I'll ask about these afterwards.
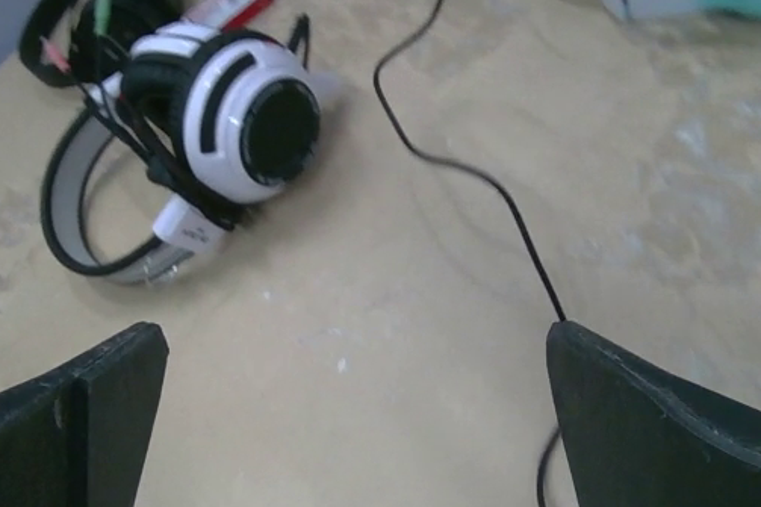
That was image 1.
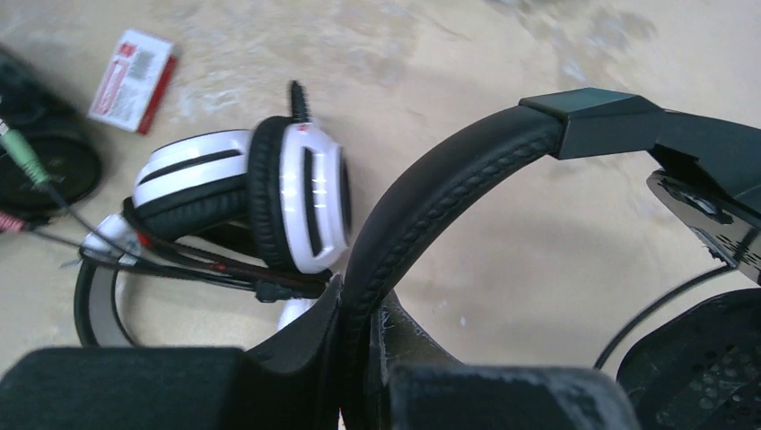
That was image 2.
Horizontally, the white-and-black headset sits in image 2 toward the left.
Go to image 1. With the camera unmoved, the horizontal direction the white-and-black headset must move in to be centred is right.
